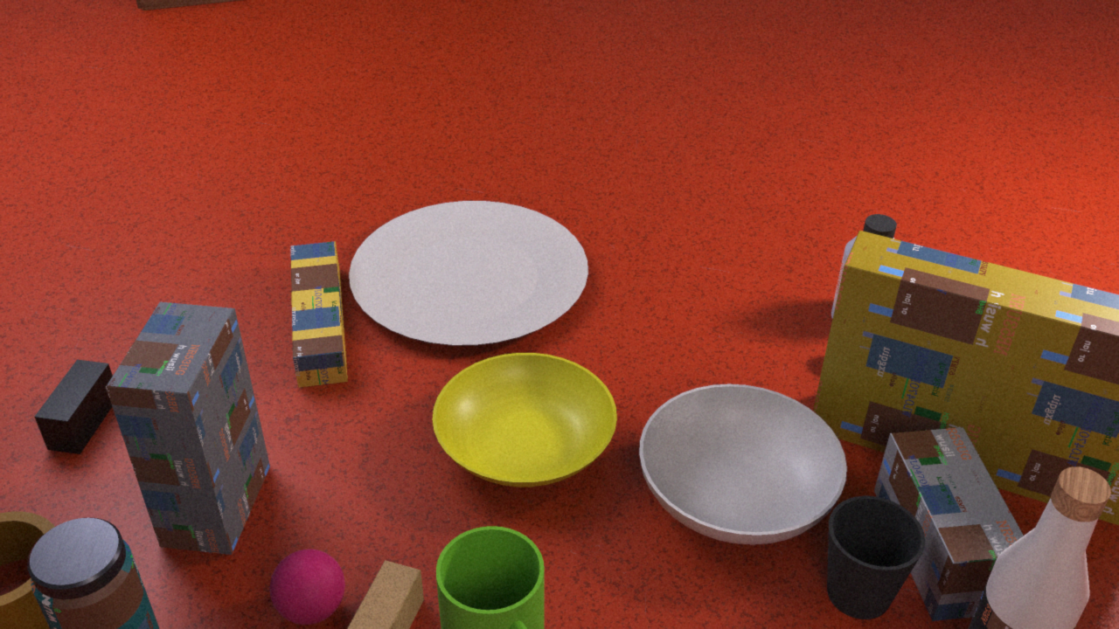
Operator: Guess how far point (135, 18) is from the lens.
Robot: Point (135, 18) sits about 1705 millimeters away.
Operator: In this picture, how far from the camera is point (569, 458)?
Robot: Depth: 1007 millimeters.
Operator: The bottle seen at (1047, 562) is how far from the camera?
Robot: The bottle seen at (1047, 562) sits about 713 millimeters away.
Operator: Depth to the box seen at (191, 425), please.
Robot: It's 831 millimeters away.
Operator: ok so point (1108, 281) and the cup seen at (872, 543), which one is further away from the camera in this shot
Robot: I'd go with point (1108, 281).
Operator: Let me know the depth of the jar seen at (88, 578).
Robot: I'd estimate 739 millimeters.
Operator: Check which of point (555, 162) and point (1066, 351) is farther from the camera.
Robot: Point (555, 162), it's more distant.
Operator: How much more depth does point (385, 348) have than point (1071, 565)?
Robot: Around 418 millimeters deeper.
